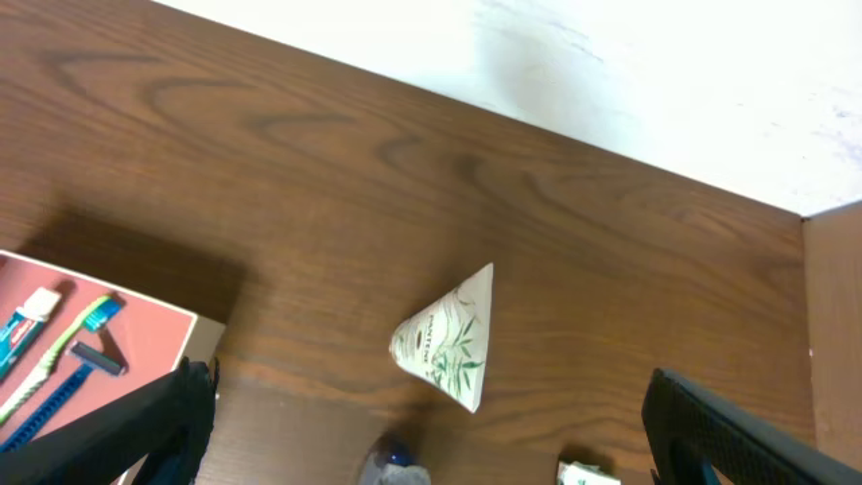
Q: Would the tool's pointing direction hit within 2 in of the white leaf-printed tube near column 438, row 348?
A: No.
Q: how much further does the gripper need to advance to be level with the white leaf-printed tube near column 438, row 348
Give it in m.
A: Approximately 0.143 m.
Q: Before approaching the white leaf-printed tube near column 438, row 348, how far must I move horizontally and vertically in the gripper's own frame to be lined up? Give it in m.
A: Right by 0.006 m, then down by 0.099 m.
